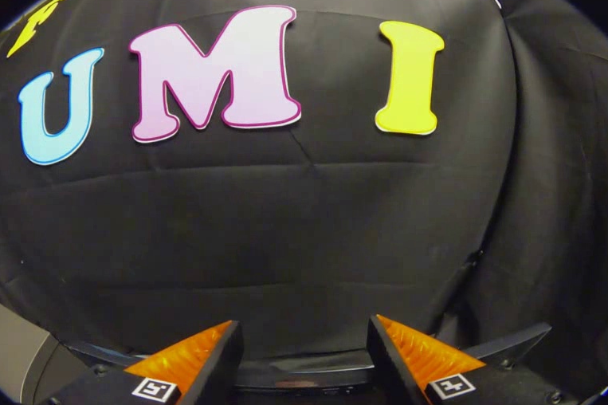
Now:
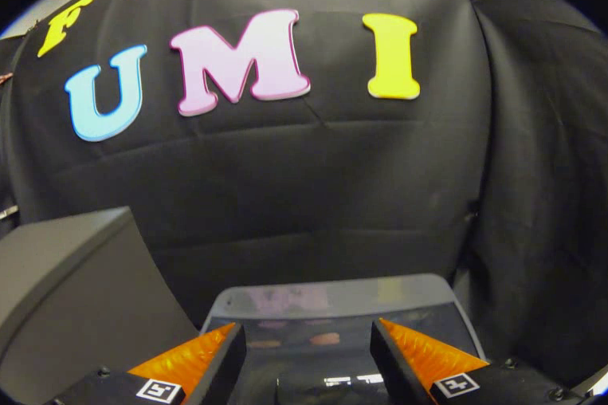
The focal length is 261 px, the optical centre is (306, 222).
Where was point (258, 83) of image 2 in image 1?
[233, 105]
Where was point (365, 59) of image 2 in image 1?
[376, 80]
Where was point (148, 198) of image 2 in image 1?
[101, 235]
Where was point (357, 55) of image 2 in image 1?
[366, 74]
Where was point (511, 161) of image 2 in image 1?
[524, 214]
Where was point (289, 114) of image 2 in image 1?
[271, 150]
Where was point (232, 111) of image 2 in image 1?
[197, 140]
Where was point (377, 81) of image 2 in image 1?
[387, 111]
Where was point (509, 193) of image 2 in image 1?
[515, 249]
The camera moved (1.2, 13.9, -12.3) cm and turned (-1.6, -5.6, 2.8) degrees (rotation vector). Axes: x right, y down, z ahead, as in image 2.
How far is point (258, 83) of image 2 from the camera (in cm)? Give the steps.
In image 1: (233, 105)
Lens distortion: too large to triangulate
Depth ≈ 57.2 cm
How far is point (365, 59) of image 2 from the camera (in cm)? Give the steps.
In image 1: (376, 80)
Lens distortion: too large to triangulate
Depth ≈ 54.5 cm
